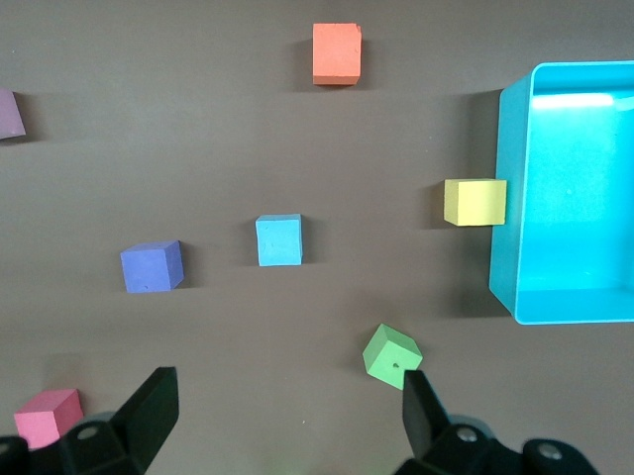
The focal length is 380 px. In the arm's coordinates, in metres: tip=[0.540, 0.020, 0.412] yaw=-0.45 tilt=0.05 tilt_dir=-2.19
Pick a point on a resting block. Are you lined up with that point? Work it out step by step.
Resting block: pixel (390, 353)
Going straight down, the gripper lands at: (311, 232)
Gap right in the image ≈ 0.112 m
Gap up in the image ≈ -0.171 m
Image right, in the arm's axes = (cos(yaw), sin(yaw)) = (cos(-0.45), sin(-0.45)) = (0.900, -0.435)
Image up, in the arm's axes = (-sin(yaw), cos(yaw)) = (0.435, 0.900)
Move = gap right × image right + gap up × image up = 0.112 × (0.900, -0.435) + (-0.171) × (0.435, 0.900) = (0.026, -0.203) m
Goal = tip + move = (0.540, 0.020) + (0.026, -0.203) = (0.566, -0.183) m
Length of the move = √(0.026² + (-0.203)²) = 0.205 m
Lined up (within 0.02 m)? 0.205 ≥ 0.02, so no
